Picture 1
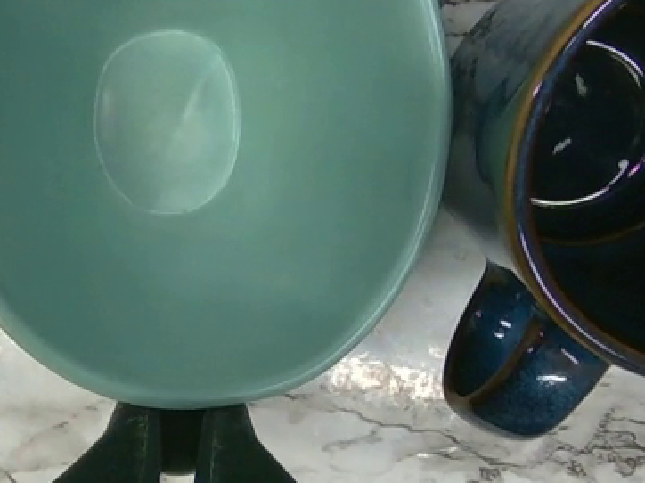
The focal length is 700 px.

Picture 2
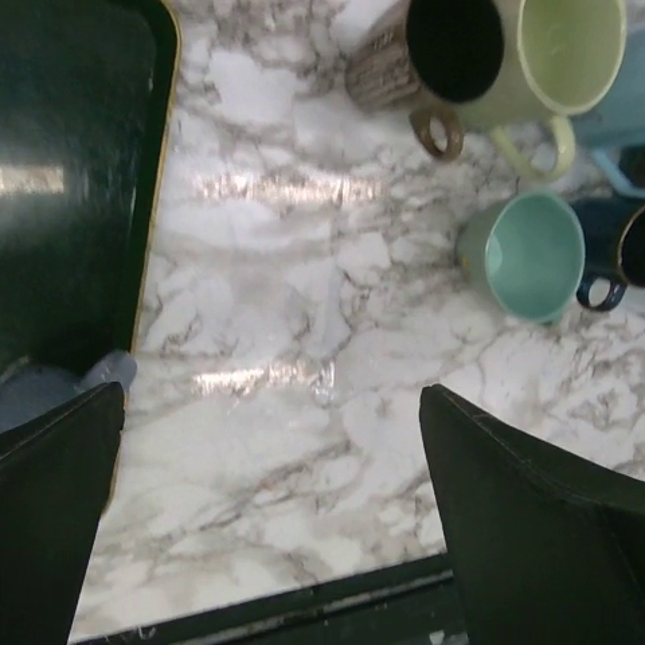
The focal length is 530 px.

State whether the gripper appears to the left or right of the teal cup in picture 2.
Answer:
left
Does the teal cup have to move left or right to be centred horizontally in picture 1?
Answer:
right
